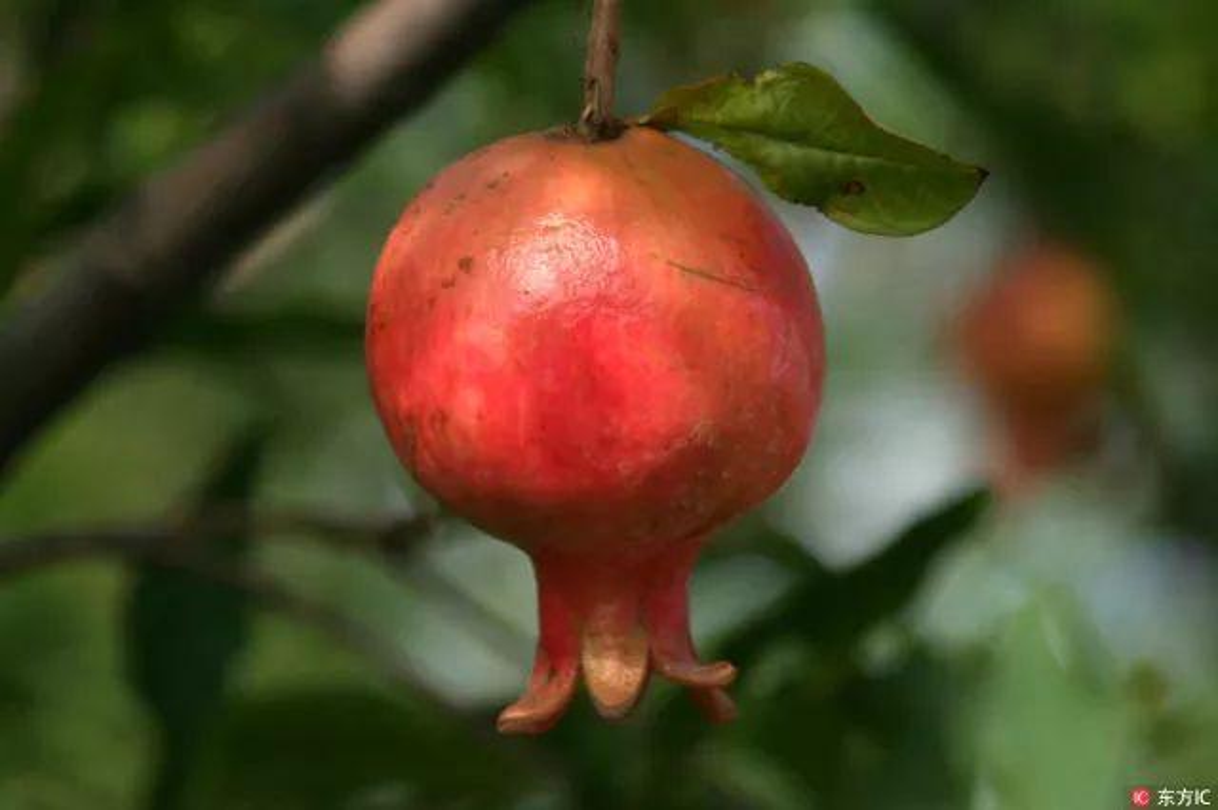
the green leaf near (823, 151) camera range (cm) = 61.6
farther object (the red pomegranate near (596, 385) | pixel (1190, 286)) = pixel (1190, 286)
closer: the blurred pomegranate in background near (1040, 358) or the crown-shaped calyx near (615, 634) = crown-shaped calyx
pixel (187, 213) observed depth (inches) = 30.0
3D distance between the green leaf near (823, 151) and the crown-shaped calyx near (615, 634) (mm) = 93
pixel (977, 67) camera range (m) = 1.204
